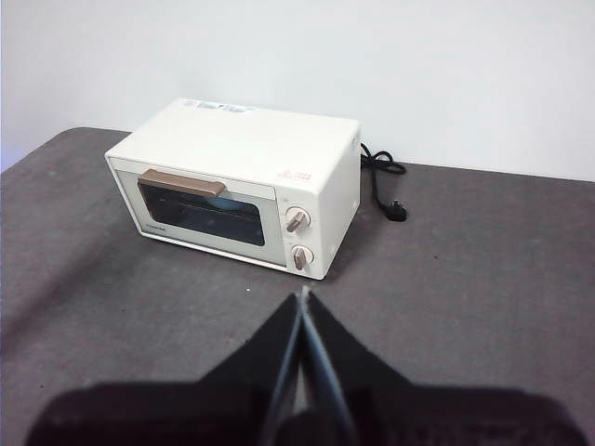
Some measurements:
the point at (79, 150) vs the oven at (240, 184) farther:
The point at (79, 150).
depth reading for the point at (87, 297):
70 cm.
d(the point at (104, 90), the oven at (240, 184)):
69 cm.
distance from the point at (576, 240) to the point at (87, 297):
84 cm.
nearer item, the point at (576, 240) vs the point at (111, 118):
The point at (576, 240).
